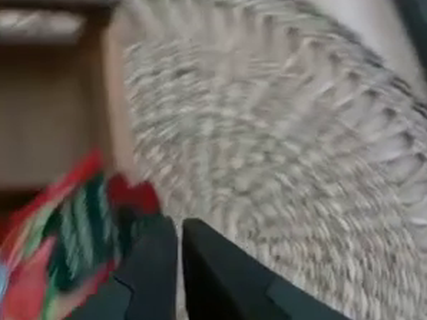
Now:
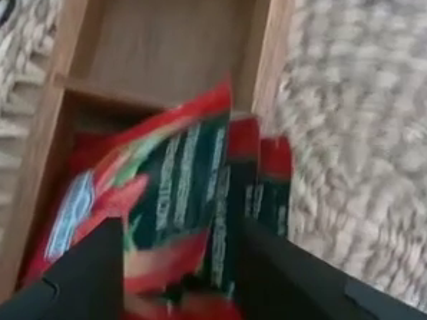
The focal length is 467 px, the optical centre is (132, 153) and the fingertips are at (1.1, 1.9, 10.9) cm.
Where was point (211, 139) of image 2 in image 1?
[95, 196]
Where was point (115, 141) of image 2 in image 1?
[12, 222]
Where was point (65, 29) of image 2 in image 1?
out of view
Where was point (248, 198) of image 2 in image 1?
[134, 233]
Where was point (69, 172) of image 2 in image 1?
out of view
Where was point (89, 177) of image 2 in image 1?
out of view
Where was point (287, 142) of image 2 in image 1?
[152, 185]
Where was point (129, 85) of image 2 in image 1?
[12, 173]
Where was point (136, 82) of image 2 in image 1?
[17, 170]
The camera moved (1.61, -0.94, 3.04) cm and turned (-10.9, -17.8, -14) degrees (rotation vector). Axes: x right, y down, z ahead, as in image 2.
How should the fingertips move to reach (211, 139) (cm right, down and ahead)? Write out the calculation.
Same point in image 1: (95, 196)
Lens distortion: small
With the camera's turn undone = (95, 196) rotated by (10.9, 17.8, 14) degrees = (243, 115)
Parallax in x = 243 - 211 = 32 px
Pixels from centre = 243 - 132 = 111 px
Depth = (focal length × move right - pixels from centre × move ahead) / parallax = (467 × 1.61 - 111 × 3.04) / 32 = (751.87 - 337.44) / 32 = 414.43 / 32 = 13.0 cm
Right of the camera = (x - centre x) × depth / focal length = (211 - 132) × 13.0 / 467 = 2.2 cm
Down from the camera = (y - centre y) × depth / focal length = (139 - 153) × 13.0 / 467 = -0.4 cm
Offset = (right, down, depth) - fingertips = (2.2, -0.4, 13.0) - (1.1, 1.9, 10.9) = (1.1, -2.3, 2.1) cm
Would closing now pinch that exact spot? no
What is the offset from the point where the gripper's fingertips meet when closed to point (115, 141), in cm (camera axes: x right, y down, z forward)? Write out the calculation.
Same point in image 1: (12, 222)
Lens distortion: small
With the camera's turn undone = (12, 222) rotated by (10.9, 17.8, 14) degrees = (157, 120)
Parallax in x = 157 - 115 = 42 px
Pixels from centre = 157 - 132 = 25 px
Depth = (focal length × move right - pixels from centre × move ahead) / parallax = (467 × 1.61 - 25 × 3.04) / 42 = (751.87 - 76) / 42 = 675.87 / 42 = 16.1 cm
Right of the camera = (x - centre x) × depth / focal length = (115 - 132) × 16.1 / 467 = -0.6 cm
Down from the camera = (y - centre y) × depth / focal length = (141 - 153) × 16.1 / 467 = -0.4 cm
Offset = (right, down, depth) - fingertips = (-0.6, -0.4, 16.1) - (1.1, 1.9, 10.9) = (-1.7, -2.3, 5.2) cm
Would closing now pinch that exact spot? no
